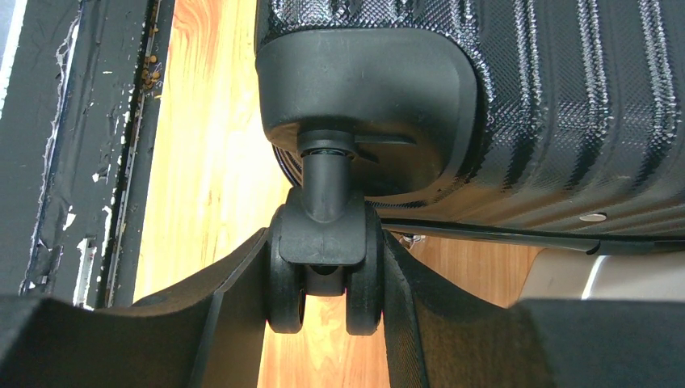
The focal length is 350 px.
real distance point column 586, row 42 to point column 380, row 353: 27 cm
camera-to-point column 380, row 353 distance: 30 cm
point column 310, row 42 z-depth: 11 cm
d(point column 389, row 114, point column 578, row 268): 23 cm
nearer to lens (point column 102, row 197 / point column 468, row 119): point column 468, row 119
